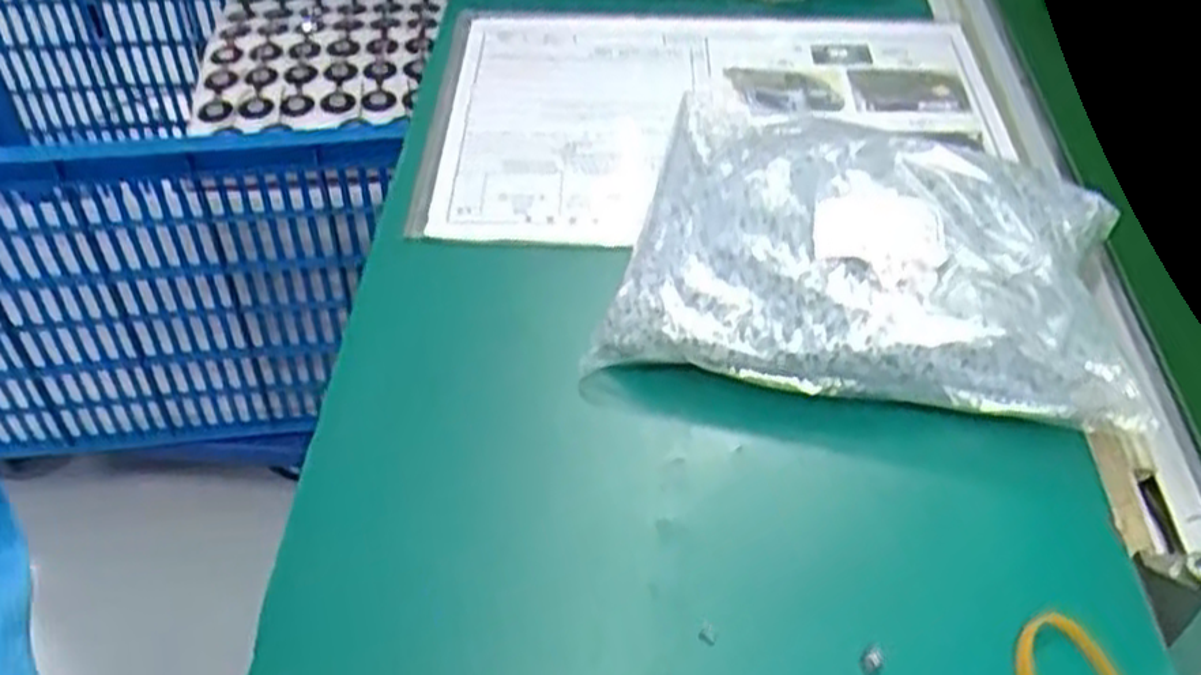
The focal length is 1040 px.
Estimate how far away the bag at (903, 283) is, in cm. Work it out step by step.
Endpoints: (584, 357), (1153, 422)
Physical span ≈ 24.8 cm
Span in the image = sqrt((1153 - 584)^2 + (422 - 357)^2) = 573 px
Depth = focal length * physical span / span in the image = 1040 * 24.8 / 573 = 45.0 cm
